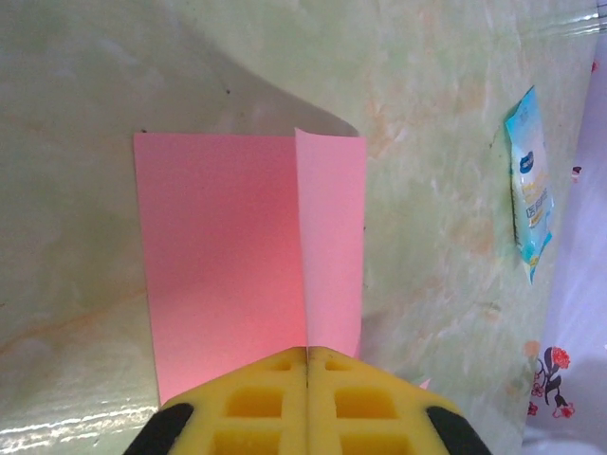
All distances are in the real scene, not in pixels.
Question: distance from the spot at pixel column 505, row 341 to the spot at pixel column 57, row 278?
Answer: 0.428 meters.

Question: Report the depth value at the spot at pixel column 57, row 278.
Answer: 0.087 meters.

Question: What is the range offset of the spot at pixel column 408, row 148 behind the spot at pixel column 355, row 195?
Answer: 0.028 meters.

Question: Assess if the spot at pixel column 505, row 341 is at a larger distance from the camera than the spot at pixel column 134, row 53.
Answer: Yep.

